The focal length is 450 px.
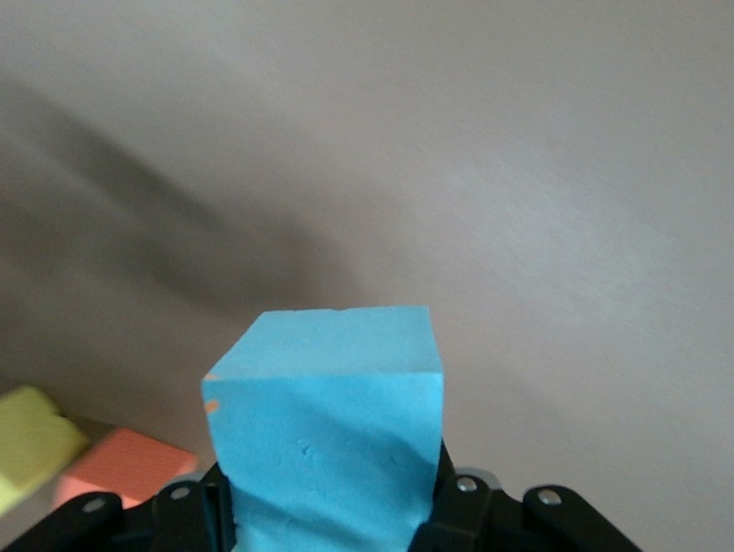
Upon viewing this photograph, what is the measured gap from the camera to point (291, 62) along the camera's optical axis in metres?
0.27

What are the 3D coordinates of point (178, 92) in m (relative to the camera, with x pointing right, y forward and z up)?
(-0.119, 0.281, 0.116)

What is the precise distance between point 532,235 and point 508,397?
0.11 metres

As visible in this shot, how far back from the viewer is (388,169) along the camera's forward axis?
0.28 m

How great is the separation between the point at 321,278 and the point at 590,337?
183 millimetres

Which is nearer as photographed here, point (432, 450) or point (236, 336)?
point (432, 450)

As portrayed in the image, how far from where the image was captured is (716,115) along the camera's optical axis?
0.26 metres

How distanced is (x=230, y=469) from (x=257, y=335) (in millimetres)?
40

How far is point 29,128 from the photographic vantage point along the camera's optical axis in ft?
0.95

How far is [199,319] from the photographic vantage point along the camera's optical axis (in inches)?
12.06

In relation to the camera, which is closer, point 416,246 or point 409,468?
point 409,468

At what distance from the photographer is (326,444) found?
116 mm

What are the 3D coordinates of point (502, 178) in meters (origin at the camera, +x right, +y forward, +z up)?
(0.085, 0.278, 0.061)

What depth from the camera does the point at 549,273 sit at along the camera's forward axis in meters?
0.29

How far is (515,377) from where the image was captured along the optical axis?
30.0 cm

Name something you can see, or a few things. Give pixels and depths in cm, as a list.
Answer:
- blue cube (327, 431): 11.5 cm
